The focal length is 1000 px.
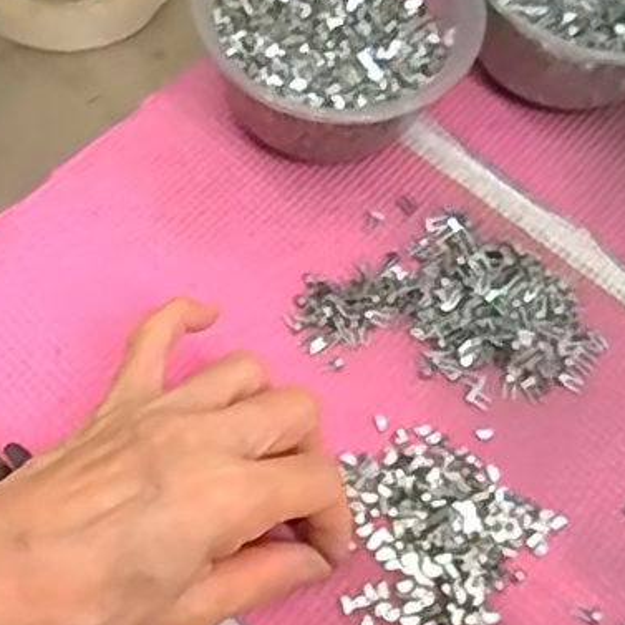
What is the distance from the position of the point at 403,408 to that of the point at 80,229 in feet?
0.500

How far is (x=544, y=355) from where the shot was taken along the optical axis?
406 millimetres

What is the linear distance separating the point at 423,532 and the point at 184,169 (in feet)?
0.603

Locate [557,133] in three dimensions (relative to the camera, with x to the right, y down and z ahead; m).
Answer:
(0.111, -0.081, 0.462)

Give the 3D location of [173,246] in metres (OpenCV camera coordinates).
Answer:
(-0.058, -0.028, 0.412)

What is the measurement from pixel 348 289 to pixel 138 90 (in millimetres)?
142

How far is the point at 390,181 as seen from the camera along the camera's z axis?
1.441 ft

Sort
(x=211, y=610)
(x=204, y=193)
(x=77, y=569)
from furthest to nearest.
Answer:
(x=204, y=193) > (x=211, y=610) > (x=77, y=569)

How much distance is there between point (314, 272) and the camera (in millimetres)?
413

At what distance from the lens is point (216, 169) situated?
0.434 meters

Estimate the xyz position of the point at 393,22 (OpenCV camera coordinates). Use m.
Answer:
(0.035, -0.126, 0.440)

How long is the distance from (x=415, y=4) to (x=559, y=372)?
0.171 metres

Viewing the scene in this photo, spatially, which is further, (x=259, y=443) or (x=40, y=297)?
(x=40, y=297)

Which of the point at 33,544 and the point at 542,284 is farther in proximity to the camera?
the point at 542,284

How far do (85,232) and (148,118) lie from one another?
0.065m

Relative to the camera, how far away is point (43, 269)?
1.312ft

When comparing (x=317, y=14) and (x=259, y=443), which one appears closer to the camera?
(x=259, y=443)

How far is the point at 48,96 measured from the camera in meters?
0.451

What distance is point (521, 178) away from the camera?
45.0 cm

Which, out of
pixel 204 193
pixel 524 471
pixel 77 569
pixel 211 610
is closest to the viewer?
pixel 77 569

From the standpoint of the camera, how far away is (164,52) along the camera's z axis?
470 millimetres

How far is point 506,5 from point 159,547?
0.267 m

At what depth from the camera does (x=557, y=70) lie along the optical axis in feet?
1.404
